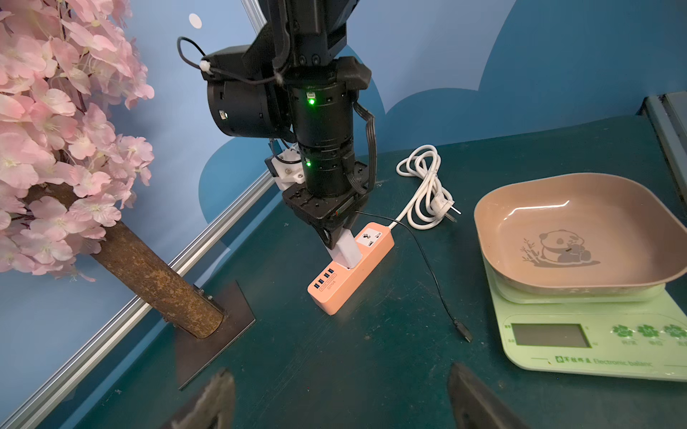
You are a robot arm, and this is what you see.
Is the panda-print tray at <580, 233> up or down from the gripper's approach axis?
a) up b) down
b

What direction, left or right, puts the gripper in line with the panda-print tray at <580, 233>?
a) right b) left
a

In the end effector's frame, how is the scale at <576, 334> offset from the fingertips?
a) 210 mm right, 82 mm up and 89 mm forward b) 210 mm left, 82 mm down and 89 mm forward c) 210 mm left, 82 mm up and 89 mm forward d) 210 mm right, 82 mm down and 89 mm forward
d

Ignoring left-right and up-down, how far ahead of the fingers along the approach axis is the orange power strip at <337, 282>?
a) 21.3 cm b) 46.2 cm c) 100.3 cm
a

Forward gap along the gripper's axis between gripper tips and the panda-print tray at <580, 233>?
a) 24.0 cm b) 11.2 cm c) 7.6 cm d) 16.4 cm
d

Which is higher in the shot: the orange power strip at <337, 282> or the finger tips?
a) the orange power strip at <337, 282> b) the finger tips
a

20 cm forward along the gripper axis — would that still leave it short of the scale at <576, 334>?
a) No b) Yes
a

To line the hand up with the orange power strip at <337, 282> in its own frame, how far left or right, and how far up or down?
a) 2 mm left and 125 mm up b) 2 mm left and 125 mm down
b

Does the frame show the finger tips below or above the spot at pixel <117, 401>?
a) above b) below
a

